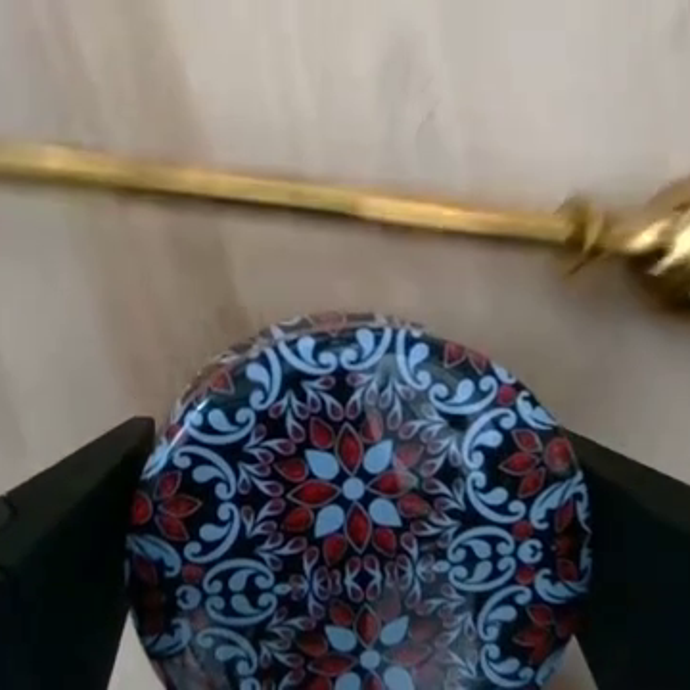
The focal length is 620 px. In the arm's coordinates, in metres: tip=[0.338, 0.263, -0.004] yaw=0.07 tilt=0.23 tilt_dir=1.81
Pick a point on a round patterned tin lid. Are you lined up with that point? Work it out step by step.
Round patterned tin lid: pixel (359, 556)
Going straight down, the gripper lands at: (347, 445)
Offset right in the picture ≈ 0.000 m
Offset up in the picture ≈ -0.006 m
Picture right, in the arm's axes = (cos(yaw), sin(yaw)) = (cos(0.07), sin(0.07)) = (0.998, 0.070)
Picture up, in the arm's axes = (-sin(yaw), cos(yaw)) = (-0.070, 0.998)
Move = offset right · picture right + offset up · picture up = 0.000 · (0.998, 0.070) + (-0.006) · (-0.070, 0.998) = (0.000, -0.006) m
New position = tip + move = (0.338, 0.263) + (0.000, -0.006) = (0.338, 0.257) m
Length of the move = √(0.000² + (-0.006)²) = 0.006 m
Lined up (within 0.02 m)? 0.006 < 0.02, so yes
